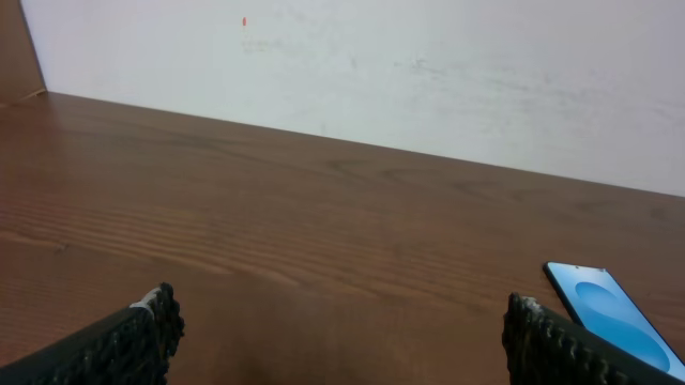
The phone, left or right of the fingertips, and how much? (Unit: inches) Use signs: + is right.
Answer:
10.0
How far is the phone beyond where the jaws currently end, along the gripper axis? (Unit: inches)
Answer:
7.3
